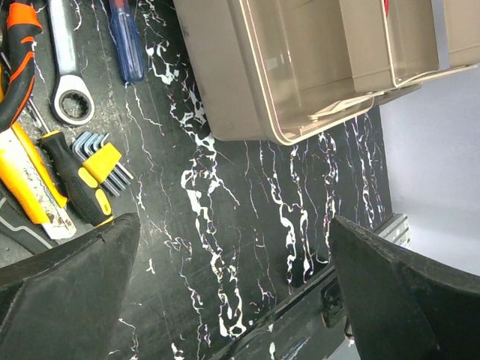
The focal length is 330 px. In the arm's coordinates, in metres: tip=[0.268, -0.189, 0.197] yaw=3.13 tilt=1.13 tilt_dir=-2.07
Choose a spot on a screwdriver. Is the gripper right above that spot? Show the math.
Screwdriver: pixel (85, 194)
Going straight down, the gripper lands at: (97, 212)
Error right in the image ≈ -0.009 m
Error up in the image ≈ 0.015 m
Image right, in the arm's axes = (cos(yaw), sin(yaw)) = (cos(3.13), sin(3.13)) = (-1.000, 0.012)
Image up, in the arm's axes = (-sin(yaw), cos(yaw)) = (-0.012, -1.000)
Move = error right × image right + error up × image up = -0.009 × (-1.000, 0.012) + 0.015 × (-0.012, -1.000) = (0.009, -0.015) m
New position = tip + move = (0.268, -0.189) + (0.009, -0.015) = (0.277, -0.204) m
Distance to move = √(0.009² + (-0.015)²) = 0.017 m
Lined up (within 0.02 m)? 0.017 < 0.02, so yes
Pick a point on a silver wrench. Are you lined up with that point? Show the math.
Silver wrench: pixel (70, 89)
Going straight down, the gripper lands at: (97, 212)
Error right in the image ≈ -0.019 m
Error up in the image ≈ 0.100 m
Image right, in the arm's axes = (cos(yaw), sin(yaw)) = (cos(3.13), sin(3.13)) = (-1.000, 0.012)
Image up, in the arm's axes = (-sin(yaw), cos(yaw)) = (-0.012, -1.000)
Move = error right × image right + error up × image up = -0.019 × (-1.000, 0.012) + 0.100 × (-0.012, -1.000) = (0.018, -0.100) m
New position = tip + move = (0.268, -0.189) + (0.018, -0.100) = (0.286, -0.289) m
Distance to move = √(0.018² + (-0.100)²) = 0.102 m
Lined up (within 0.02 m)? 0.102 ≥ 0.02, so no
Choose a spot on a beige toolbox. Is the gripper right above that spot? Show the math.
Beige toolbox: pixel (298, 60)
Going straight down, the gripper lands at: (97, 212)
Error right in the image ≈ 0.279 m
Error up in the image ≈ 0.211 m
Image right, in the arm's axes = (cos(yaw), sin(yaw)) = (cos(3.13), sin(3.13)) = (-1.000, 0.012)
Image up, in the arm's axes = (-sin(yaw), cos(yaw)) = (-0.012, -1.000)
Move = error right × image right + error up × image up = 0.279 × (-1.000, 0.012) + 0.211 × (-0.012, -1.000) = (-0.282, -0.208) m
New position = tip + move = (0.268, -0.189) + (-0.282, -0.208) = (-0.014, -0.397) m
Distance to move = √((-0.282)² + (-0.208)²) = 0.350 m
Lined up (within 0.02 m)? 0.350 ≥ 0.02, so no
